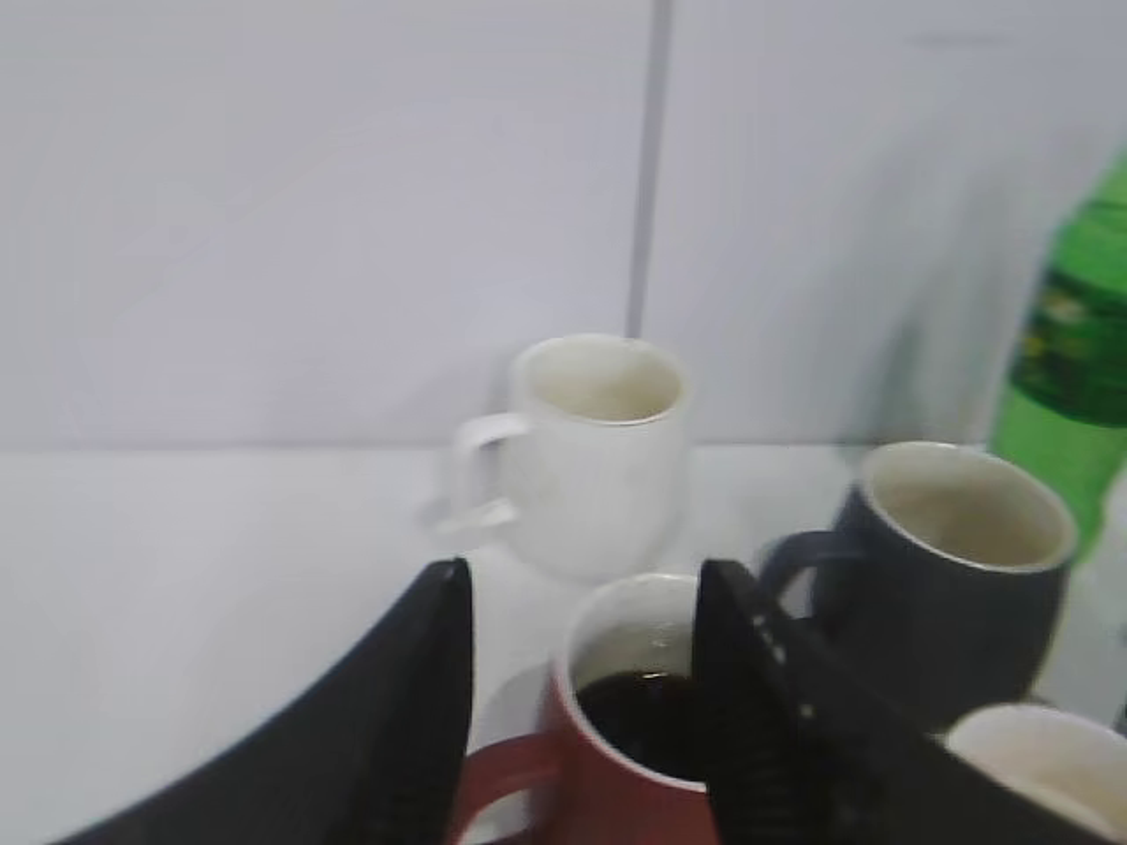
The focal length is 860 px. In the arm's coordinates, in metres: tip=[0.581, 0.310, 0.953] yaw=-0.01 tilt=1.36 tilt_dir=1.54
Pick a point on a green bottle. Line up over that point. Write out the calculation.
Green bottle: at (1062, 414)
Going straight down, the gripper lands: below the image
Error right in the image: about 0.221 m
Error up in the image: about 0.231 m
Image right, in the arm's axes = (cos(yaw), sin(yaw)) = (cos(-0.01), sin(-0.01)) = (1.000, -0.010)
Image up, in the arm's axes = (-sin(yaw), cos(yaw)) = (0.010, 1.000)
Move = error right * image right + error up * image up = 0.221 * (1.000, -0.010) + 0.231 * (0.010, 1.000) = (0.223, 0.229) m
Goal = tip + move = (0.581, 0.310) + (0.223, 0.229) = (0.804, 0.539) m
Distance to move = sqrt(0.223^2 + 0.229^2) = 0.320 m
Already lined up (within 0.02 m)? 0.320 >= 0.02, so no
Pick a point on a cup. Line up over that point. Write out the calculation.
Cup: at (941, 564)
Going straight down, the gripper lands: below the image
Error right in the image: about 0.139 m
Error up in the image: about 0.141 m
Image right, in the arm's axes = (cos(yaw), sin(yaw)) = (cos(-0.01), sin(-0.01)) = (1.000, -0.010)
Image up, in the arm's axes = (-sin(yaw), cos(yaw)) = (0.010, 1.000)
Move = error right * image right + error up * image up = 0.139 * (1.000, -0.010) + 0.141 * (0.010, 1.000) = (0.140, 0.140) m
Goal = tip + move = (0.581, 0.310) + (0.140, 0.140) = (0.721, 0.450) m
Distance to move = sqrt(0.140^2 + 0.140^2) = 0.198 m
Already lined up (within 0.02 m)? 0.198 >= 0.02, so no
